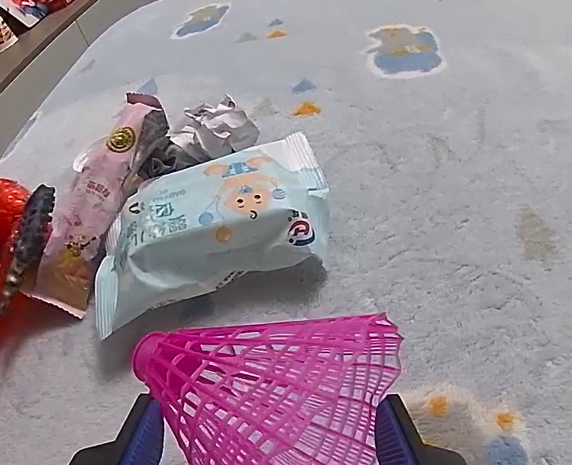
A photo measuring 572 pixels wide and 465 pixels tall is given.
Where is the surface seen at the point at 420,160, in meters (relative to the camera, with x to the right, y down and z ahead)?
(0.068, -0.037, 0.235)

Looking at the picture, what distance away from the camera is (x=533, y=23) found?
1.069ft

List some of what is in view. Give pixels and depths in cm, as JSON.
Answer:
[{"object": "pink shuttlecock", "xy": [280, 421], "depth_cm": 11.8}]

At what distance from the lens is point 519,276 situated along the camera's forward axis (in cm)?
17.5

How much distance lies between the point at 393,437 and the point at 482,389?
0.222 ft

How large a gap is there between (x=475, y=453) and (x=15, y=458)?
0.604 feet

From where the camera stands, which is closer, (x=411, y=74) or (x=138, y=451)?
(x=138, y=451)

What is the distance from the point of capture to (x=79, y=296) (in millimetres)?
214

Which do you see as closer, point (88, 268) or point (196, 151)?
point (88, 268)

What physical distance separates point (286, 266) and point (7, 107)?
820mm

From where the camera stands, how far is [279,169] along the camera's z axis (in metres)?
0.206

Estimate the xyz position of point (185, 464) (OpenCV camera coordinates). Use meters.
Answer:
(-0.035, 0.081, 0.154)

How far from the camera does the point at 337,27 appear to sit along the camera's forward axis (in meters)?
0.373

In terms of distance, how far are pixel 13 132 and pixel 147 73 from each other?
555mm

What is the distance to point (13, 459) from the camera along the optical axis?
0.167 metres

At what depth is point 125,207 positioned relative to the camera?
0.674 feet

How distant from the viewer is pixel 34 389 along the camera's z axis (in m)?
0.191

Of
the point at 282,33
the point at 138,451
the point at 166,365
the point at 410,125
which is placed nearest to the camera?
the point at 138,451
